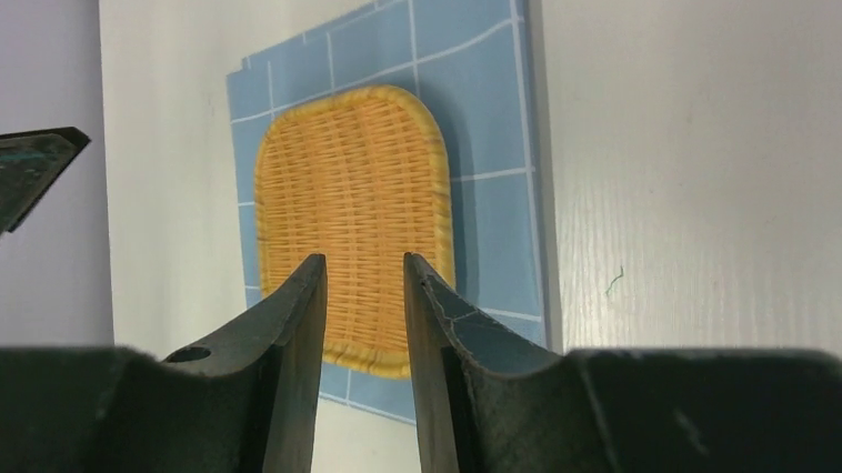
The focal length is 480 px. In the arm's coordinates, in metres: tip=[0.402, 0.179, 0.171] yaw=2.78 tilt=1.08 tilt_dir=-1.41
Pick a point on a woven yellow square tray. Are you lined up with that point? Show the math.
Woven yellow square tray: at (352, 170)
Where the gripper would land, going straight down: (555, 235)
Gap right in the image: about -0.147 m
Gap up in the image: about 0.041 m
Image right, in the arm's axes = (cos(yaw), sin(yaw)) = (cos(2.78), sin(2.78)) = (-0.935, 0.354)
Image up, in the arm's axes = (-sin(yaw), cos(yaw)) = (-0.354, -0.935)
Move = gap right * image right + gap up * image up = -0.147 * (-0.935, 0.354) + 0.041 * (-0.354, -0.935) = (0.123, -0.090) m
New position = tip + move = (0.402, 0.179) + (0.123, -0.090) = (0.525, 0.089) m
Length of the move = sqrt(0.123^2 + (-0.090)^2) = 0.152 m
Lined up (within 0.02 m)? 0.152 >= 0.02, so no
